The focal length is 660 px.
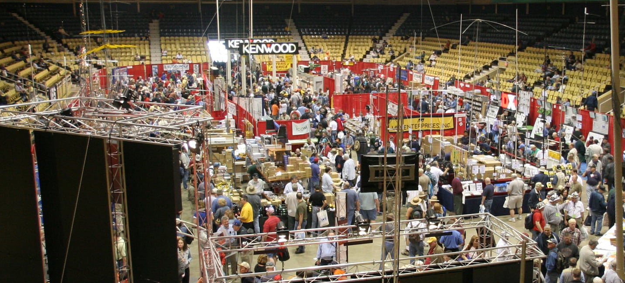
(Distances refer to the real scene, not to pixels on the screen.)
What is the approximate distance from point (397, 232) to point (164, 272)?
9.46 feet

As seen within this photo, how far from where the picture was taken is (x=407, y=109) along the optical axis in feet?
70.9

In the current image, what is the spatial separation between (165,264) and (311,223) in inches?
255

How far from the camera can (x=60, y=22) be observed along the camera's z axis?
4191 cm

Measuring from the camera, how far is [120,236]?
10.8 m

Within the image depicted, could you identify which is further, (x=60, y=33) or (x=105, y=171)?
(x=60, y=33)

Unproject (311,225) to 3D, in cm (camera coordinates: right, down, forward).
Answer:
(-2, 184, 1440)

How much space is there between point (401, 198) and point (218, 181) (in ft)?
14.8

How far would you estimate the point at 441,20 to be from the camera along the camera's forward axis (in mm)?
46889

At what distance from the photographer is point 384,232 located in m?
8.29

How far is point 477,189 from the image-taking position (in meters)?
15.6

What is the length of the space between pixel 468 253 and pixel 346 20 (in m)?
39.1

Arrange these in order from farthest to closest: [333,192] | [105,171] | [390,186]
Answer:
[333,192] → [390,186] → [105,171]

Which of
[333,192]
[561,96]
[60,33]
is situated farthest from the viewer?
[60,33]

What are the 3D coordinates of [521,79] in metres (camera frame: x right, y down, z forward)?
(9.54, -2.84, 29.90)

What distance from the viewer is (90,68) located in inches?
825

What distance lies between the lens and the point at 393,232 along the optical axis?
1025cm

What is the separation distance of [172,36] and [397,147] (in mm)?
38053

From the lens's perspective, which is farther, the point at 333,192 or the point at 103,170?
the point at 333,192

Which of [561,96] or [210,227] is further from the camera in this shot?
[561,96]

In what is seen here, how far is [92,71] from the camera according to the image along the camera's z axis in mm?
27225

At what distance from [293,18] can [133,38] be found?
11.3 meters

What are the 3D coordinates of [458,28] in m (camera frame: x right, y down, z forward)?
(9.24, -7.13, 41.81)
